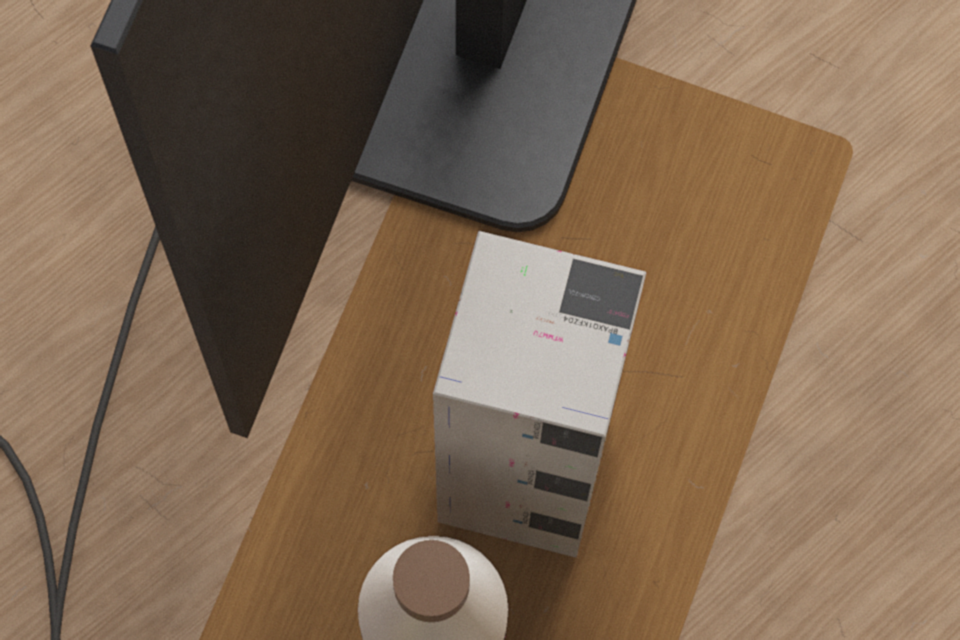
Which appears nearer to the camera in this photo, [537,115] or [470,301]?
[470,301]

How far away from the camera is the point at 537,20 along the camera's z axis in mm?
1090

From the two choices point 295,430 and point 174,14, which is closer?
point 174,14

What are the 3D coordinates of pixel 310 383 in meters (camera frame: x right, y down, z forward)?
(-0.085, 0.032, 1.033)

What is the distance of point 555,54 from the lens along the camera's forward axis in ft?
3.56

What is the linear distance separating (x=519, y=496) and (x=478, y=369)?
4.90 inches

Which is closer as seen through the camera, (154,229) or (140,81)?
(140,81)

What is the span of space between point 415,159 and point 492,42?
0.235 feet

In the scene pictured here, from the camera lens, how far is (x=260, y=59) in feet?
2.27

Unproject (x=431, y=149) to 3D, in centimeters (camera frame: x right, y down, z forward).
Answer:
(-2.5, -8.8, 106.5)

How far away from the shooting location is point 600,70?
108.1cm

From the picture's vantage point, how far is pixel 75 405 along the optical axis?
1.03 meters

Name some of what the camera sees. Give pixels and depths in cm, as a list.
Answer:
- bottle [433, 594]: 79.4 cm

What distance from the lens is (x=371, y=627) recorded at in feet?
2.76

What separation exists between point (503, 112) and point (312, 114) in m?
0.29

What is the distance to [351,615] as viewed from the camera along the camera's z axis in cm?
99.2

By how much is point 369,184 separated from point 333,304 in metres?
0.07

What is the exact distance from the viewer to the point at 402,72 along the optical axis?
3.541ft
